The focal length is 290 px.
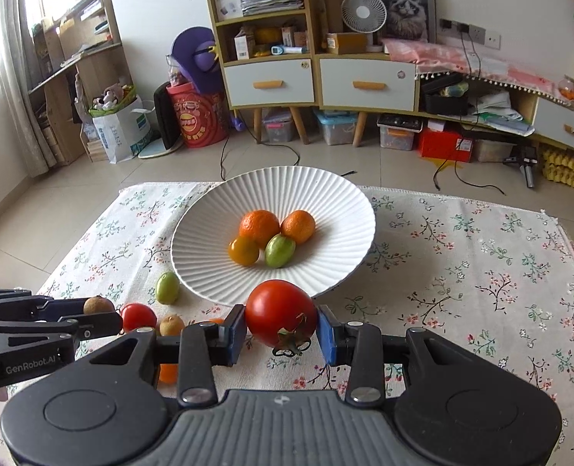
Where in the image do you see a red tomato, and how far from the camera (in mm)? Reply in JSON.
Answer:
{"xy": [281, 313], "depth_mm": 122}

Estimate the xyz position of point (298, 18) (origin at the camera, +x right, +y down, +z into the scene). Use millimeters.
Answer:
(56, -920, 968)

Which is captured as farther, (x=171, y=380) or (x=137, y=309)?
(x=137, y=309)

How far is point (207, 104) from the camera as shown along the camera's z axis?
1221 millimetres

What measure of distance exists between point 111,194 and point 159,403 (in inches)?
55.14

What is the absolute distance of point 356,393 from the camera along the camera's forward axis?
56mm

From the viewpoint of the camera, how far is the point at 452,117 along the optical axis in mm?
899

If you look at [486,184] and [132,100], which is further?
[132,100]

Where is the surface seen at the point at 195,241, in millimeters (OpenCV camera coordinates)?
(-98, 9, 297)

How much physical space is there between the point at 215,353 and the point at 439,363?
0.248ft

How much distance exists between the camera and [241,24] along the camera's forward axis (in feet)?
3.194

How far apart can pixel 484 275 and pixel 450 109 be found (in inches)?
35.78

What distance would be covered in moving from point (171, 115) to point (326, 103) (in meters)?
0.756

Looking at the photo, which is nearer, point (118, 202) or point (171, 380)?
point (171, 380)

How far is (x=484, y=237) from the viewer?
290 millimetres

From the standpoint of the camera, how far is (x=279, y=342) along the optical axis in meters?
0.121

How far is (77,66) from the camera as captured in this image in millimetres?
1053

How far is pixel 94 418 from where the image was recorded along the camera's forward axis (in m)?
0.038
